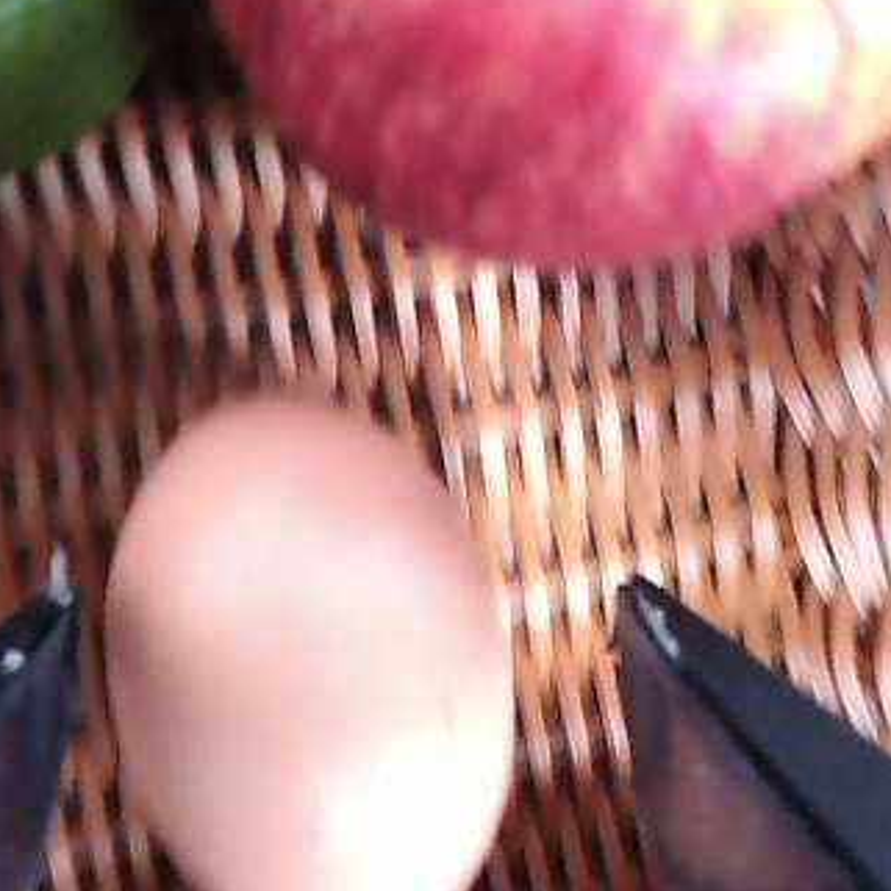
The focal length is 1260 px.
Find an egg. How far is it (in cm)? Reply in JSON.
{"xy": [303, 612], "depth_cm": 12.2}
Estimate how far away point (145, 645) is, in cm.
12.8
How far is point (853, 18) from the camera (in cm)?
9.0
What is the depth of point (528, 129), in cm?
9.1
